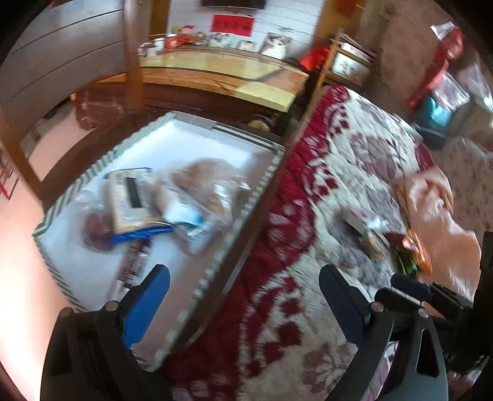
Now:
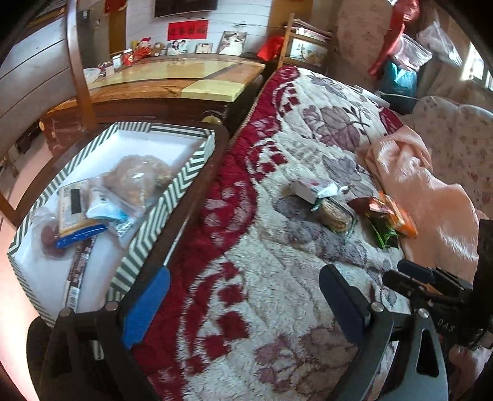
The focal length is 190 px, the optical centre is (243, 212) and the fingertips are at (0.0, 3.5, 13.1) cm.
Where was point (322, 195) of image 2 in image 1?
[369, 227]
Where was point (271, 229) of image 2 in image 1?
[328, 252]
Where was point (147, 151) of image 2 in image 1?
[208, 150]
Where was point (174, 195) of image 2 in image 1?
[251, 208]
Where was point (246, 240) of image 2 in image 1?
[306, 259]
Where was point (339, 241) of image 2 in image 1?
[375, 269]
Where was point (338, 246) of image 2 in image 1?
[374, 273]
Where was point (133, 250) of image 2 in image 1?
[220, 263]
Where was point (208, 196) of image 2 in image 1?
[270, 209]
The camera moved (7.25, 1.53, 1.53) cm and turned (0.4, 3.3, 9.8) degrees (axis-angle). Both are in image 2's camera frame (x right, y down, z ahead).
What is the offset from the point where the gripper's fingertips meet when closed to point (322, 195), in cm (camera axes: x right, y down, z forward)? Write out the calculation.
Same point in image 1: (369, 227)
Lens distortion: too large to triangulate
Depth by eye ≈ 23.5 cm
Right of the camera ≈ 10.5 cm
Down from the camera ≈ -2.4 cm
From the fingertips = (right, down, depth) - fingertips = (10.5, -2.4, 23.5) - (0.0, 3.5, 13.1) = (10.5, -5.9, 10.4) cm
Between the fingers? no
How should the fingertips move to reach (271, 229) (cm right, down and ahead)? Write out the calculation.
Same point in image 1: (328, 252)
Lens distortion: too large to triangulate
Depth by eye ≈ 22.1 cm
Right of the camera = (x - centre x) · depth / focal length = (271 - 243) · 22.1 / 190 = 3.3 cm
Down from the camera = (y - centre y) · depth / focal length = (229 - 212) · 22.1 / 190 = 2.0 cm
From the fingertips = (right, down, depth) - fingertips = (3.3, 2.0, 22.1) - (0.0, 3.5, 13.1) = (3.3, -1.5, 9.0) cm
Between the fingers? no
